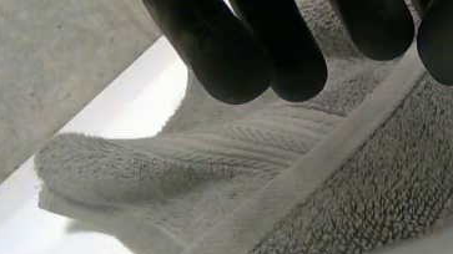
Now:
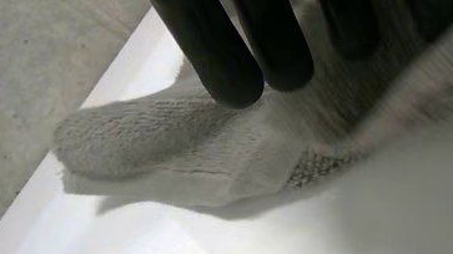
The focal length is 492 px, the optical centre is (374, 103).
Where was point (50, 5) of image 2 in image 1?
out of view
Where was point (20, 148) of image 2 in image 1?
[29, 126]
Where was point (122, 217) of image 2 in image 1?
[85, 244]
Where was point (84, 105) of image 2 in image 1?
[98, 97]
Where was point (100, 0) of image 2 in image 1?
out of view
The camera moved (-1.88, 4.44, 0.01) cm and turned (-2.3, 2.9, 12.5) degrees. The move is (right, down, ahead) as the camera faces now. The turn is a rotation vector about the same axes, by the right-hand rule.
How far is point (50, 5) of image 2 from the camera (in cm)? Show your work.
In image 1: out of view, so can't triangulate
Estimated depth ≈ 58.3 cm
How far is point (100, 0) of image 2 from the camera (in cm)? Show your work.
In image 1: out of view, so can't triangulate
Estimated depth ≈ 62.2 cm
